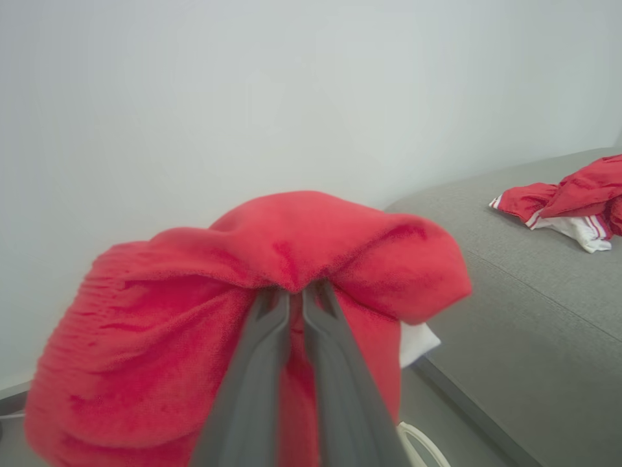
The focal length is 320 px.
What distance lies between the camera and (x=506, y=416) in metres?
0.47

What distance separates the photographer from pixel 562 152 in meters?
1.20

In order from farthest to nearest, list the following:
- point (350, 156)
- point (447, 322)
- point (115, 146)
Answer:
1. point (350, 156)
2. point (447, 322)
3. point (115, 146)

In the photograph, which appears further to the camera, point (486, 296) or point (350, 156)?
point (350, 156)

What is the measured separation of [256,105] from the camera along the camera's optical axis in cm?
50.8

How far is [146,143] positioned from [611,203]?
2.192ft

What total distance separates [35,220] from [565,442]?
772 mm

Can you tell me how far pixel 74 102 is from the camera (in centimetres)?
38.1

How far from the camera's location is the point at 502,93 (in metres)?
0.81

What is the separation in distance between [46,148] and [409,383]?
0.73 meters

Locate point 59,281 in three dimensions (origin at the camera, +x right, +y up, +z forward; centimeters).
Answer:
(-40.4, -7.8, 48.7)

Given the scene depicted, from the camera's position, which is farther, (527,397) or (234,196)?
(234,196)

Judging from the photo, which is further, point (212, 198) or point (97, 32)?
point (212, 198)

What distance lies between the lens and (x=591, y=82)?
1.03m

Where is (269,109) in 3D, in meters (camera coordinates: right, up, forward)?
(-0.070, 0.208, 0.523)

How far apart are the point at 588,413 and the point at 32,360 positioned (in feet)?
2.74

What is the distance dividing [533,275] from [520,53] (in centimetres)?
63.6

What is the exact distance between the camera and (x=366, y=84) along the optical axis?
0.60 metres

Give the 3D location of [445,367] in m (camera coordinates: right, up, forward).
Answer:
(0.233, -0.232, 0.558)

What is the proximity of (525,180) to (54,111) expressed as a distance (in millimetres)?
839

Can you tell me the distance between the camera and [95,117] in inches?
15.81

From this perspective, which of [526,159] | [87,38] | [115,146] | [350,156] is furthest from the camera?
[526,159]

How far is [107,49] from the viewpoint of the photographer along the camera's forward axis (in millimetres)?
371
